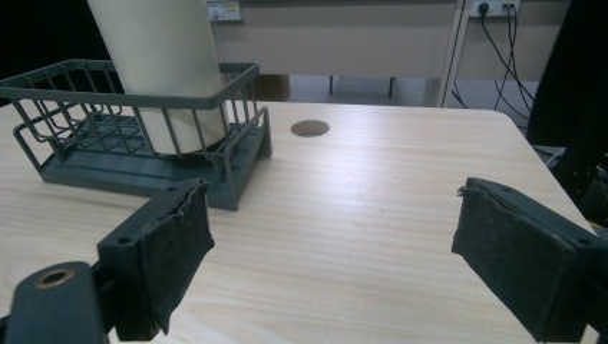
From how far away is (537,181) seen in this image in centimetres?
29.4

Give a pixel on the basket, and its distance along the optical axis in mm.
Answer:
[92,164], 318 mm

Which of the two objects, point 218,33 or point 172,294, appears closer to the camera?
point 172,294

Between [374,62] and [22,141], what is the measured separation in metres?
1.48

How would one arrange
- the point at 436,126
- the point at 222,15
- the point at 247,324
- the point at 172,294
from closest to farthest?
1. the point at 172,294
2. the point at 247,324
3. the point at 436,126
4. the point at 222,15

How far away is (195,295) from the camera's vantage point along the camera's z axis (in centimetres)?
20.6

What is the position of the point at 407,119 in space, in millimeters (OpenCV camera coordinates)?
(140, -70, 418)

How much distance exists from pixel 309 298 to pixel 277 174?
14.8cm

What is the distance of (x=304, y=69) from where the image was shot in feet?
5.41

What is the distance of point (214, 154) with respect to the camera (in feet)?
0.87

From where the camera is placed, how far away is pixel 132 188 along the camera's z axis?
296 millimetres

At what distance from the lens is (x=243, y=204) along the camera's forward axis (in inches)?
11.21

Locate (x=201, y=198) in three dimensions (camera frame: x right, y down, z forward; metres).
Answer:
(-0.030, 0.008, 0.092)

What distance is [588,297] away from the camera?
6.2 cm

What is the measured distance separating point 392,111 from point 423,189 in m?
0.19

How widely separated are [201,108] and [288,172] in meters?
0.12

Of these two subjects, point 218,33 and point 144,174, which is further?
point 218,33

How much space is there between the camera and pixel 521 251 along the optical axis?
0.234 feet
